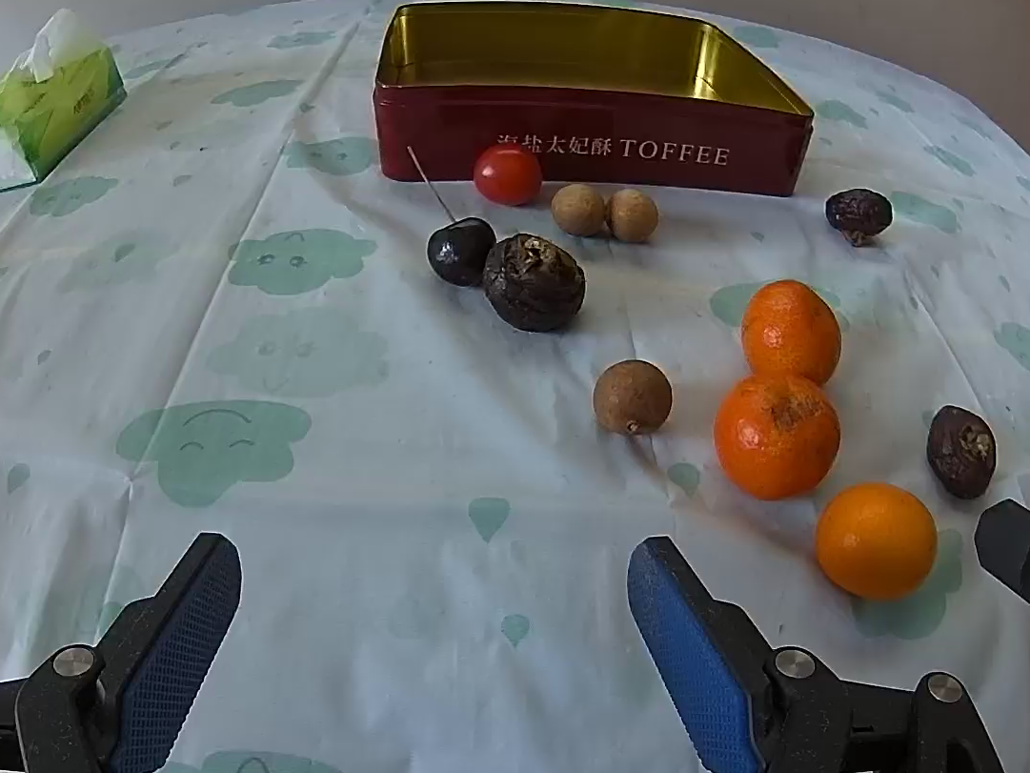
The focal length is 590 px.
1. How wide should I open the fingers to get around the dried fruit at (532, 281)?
My estimate is 36 mm.
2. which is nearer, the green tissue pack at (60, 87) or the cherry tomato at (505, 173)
It looks like the cherry tomato is nearer.
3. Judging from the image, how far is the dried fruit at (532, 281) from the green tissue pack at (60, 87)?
approx 387 mm
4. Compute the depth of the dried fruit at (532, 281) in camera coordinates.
It's roughly 198 mm from the lens.
